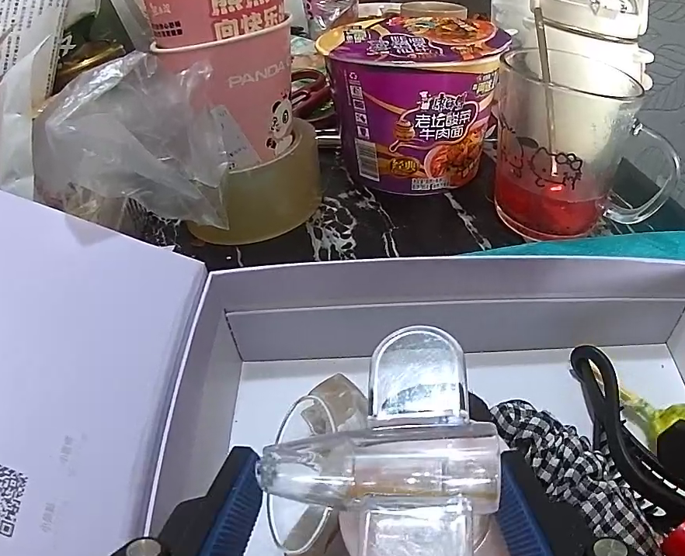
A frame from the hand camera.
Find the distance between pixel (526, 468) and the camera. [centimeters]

The depth of pixel (526, 468) is 9.7 centimetres.

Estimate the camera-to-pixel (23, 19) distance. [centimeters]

Pixel (23, 19) appears at a camera distance of 23.6 centimetres.

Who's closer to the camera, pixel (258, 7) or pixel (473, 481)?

Checking pixel (258, 7) against pixel (473, 481), the one with less depth is pixel (473, 481).

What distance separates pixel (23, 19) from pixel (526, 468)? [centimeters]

The estimated distance from pixel (526, 468) to pixel (23, 19) is 37.2 centimetres.

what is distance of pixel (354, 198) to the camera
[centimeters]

Measured from the camera, pixel (354, 198) is 33.2 centimetres away.

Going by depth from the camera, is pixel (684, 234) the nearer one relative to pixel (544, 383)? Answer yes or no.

No

